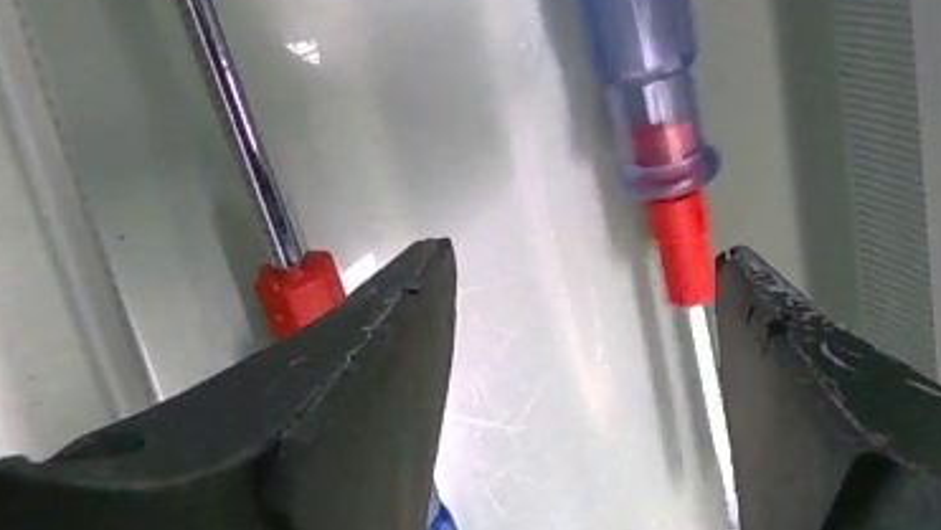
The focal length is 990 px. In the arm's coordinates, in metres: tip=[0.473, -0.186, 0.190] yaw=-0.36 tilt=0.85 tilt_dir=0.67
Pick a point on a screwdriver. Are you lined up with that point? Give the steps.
Screwdriver: at (295, 287)
Going straight down, the gripper lands at: (466, 202)
Error right in the picture ≈ -0.035 m
Error up in the picture ≈ -0.007 m
Picture right, in the arm's axes = (cos(yaw), sin(yaw)) = (cos(-0.36), sin(-0.36)) = (0.936, -0.352)
Picture up, in the arm's axes = (-sin(yaw), cos(yaw)) = (0.352, 0.936)
Move = error right · picture right + error up · picture up = -0.035 · (0.936, -0.352) + (-0.007) · (0.352, 0.936) = (-0.035, 0.006) m
Goal = tip + move = (0.473, -0.186) + (-0.035, 0.006) = (0.438, -0.180) m
Length of the move = √((-0.035)² + 0.006²) = 0.036 m
Lined up (within 0.02 m)? 0.036 ≥ 0.02, so no
